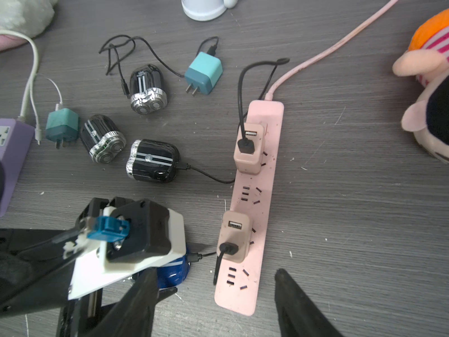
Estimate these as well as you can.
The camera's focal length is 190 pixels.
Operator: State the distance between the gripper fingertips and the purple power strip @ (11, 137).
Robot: 443 mm
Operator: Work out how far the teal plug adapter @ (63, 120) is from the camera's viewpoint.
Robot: 320 mm
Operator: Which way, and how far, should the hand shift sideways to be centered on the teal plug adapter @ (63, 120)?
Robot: 272 mm left
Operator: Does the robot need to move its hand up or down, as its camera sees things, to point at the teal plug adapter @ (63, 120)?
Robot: Up
